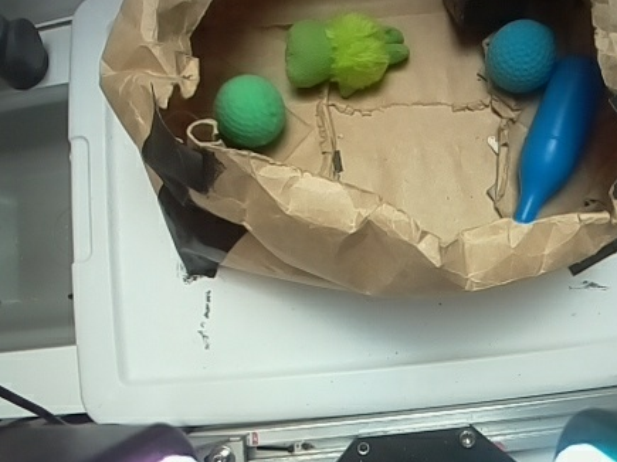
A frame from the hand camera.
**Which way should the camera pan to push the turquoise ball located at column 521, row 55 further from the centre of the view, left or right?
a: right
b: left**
b

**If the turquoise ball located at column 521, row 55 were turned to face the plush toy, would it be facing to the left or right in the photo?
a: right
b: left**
b

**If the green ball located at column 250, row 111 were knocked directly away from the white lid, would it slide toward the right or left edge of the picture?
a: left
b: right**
a

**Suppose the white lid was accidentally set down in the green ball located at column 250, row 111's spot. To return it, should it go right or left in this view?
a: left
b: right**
b

